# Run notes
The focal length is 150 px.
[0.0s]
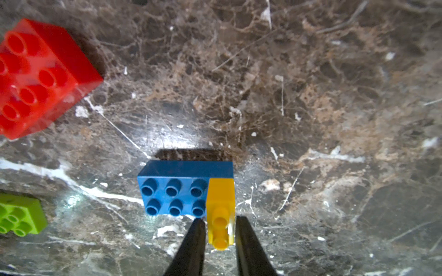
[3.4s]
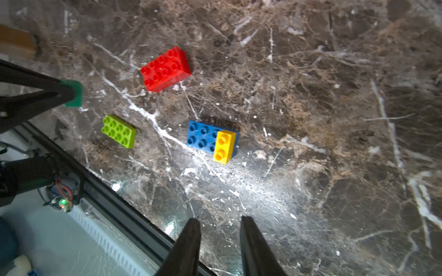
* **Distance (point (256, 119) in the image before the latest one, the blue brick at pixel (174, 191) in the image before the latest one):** 0.071 m.
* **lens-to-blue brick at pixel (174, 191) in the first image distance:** 0.104 m.
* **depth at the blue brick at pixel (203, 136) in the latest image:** 0.195 m.
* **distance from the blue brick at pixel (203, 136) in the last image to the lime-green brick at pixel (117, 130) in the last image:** 0.164 m.
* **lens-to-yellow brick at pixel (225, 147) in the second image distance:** 0.166 m.
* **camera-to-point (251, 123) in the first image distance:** 0.105 m.
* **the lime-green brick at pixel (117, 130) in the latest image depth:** 0.260 m.
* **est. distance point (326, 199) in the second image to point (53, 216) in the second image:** 0.596 m.
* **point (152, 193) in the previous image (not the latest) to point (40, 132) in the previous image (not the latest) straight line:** 0.097 m.
